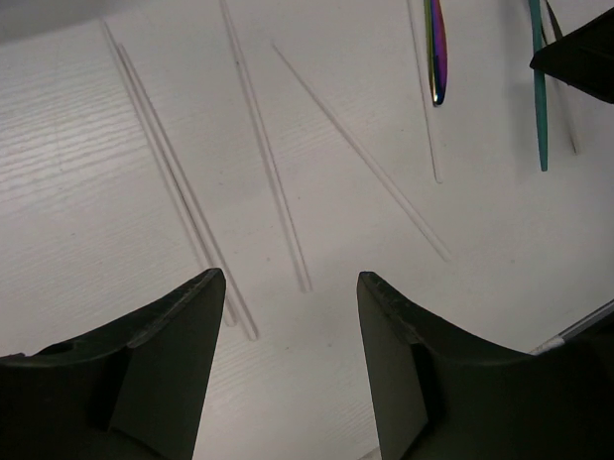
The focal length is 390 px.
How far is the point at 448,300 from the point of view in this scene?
0.345 m

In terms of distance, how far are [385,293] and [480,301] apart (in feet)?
0.919

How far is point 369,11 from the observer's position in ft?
1.024

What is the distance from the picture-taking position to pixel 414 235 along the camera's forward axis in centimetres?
33.3

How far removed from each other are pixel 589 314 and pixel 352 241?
10.82 inches

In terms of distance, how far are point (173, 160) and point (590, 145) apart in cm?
39.3

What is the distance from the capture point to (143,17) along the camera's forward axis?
26.6cm

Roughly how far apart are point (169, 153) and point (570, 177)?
0.371 meters

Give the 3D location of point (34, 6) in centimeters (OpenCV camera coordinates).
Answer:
(-17.6, -14.4, 24.8)

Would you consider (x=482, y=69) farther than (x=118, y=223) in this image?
Yes

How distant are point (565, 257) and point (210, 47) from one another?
37.6 cm

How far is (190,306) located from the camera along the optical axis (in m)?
0.111

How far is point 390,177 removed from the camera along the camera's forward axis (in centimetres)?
32.4

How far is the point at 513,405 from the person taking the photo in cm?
4.8

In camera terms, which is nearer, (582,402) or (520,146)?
(582,402)

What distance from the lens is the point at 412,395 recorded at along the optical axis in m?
0.079

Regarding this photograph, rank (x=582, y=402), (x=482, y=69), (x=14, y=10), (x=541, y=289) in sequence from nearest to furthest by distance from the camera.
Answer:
(x=582, y=402)
(x=14, y=10)
(x=482, y=69)
(x=541, y=289)

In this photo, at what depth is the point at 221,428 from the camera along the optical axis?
29.4 cm

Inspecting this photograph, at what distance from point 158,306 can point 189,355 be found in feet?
0.058

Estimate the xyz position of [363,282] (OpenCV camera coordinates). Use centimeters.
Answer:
(2.0, 1.9, 13.8)

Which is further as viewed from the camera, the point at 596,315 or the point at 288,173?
the point at 596,315

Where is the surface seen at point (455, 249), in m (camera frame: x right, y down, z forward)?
(0.132, 0.017, 0.345)

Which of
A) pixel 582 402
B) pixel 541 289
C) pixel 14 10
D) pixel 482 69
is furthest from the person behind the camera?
pixel 541 289
